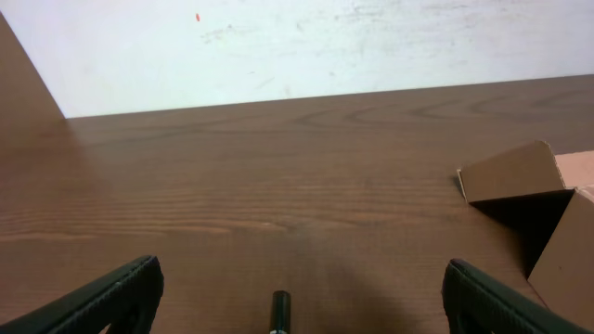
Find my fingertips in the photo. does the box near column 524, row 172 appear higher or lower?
The box near column 524, row 172 is higher in the photo.
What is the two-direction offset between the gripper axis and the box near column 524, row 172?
Move the gripper 175 millimeters to the right and 33 millimeters down.
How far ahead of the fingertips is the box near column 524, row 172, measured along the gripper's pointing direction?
Approx. 136 millimeters.
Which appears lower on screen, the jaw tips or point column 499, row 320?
In the picture, point column 499, row 320 appears lower than the jaw tips.
